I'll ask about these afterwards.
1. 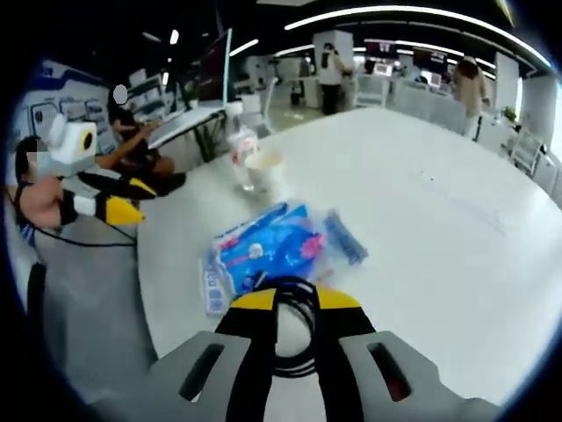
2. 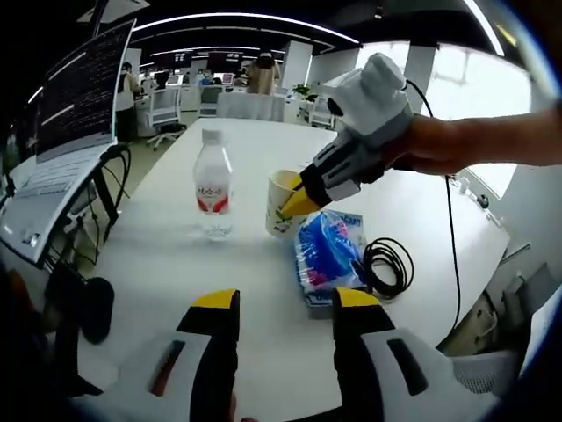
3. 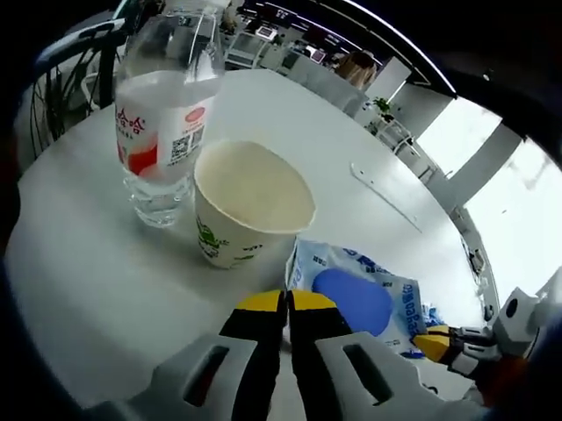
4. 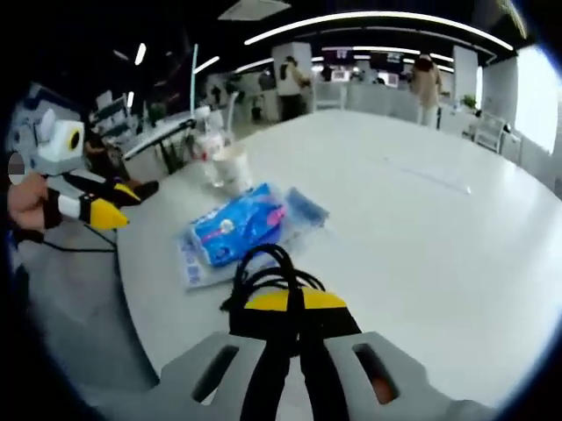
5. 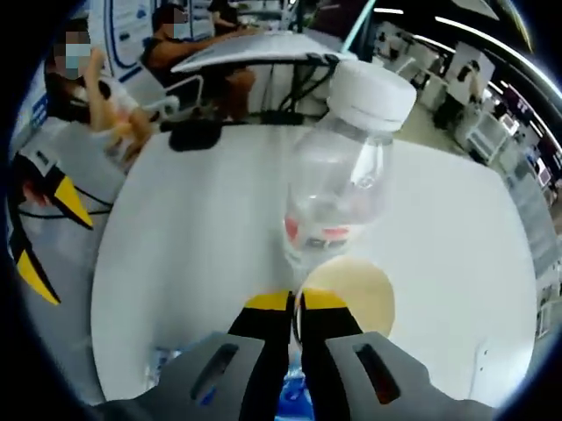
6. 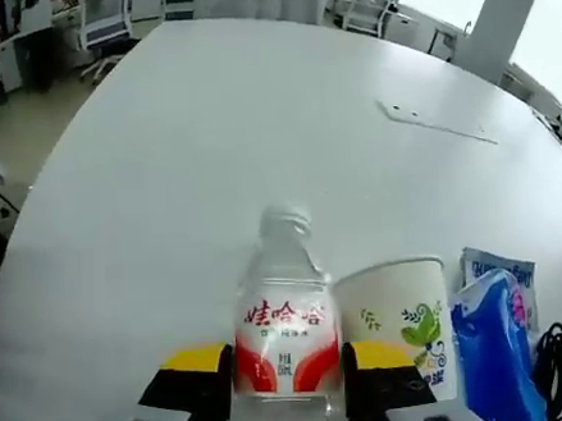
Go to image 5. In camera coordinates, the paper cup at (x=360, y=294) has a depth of 9.7 centimeters.
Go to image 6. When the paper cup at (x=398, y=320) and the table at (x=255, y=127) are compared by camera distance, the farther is the table.
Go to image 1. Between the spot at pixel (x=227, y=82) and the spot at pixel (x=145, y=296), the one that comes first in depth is the spot at pixel (x=145, y=296).
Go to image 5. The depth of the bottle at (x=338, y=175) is 7.4 centimeters.
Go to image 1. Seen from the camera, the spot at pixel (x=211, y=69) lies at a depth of 44.5 centimeters.
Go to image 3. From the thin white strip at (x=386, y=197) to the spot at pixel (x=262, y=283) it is 37.6 centimeters.
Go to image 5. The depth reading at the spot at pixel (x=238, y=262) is 17.9 centimeters.
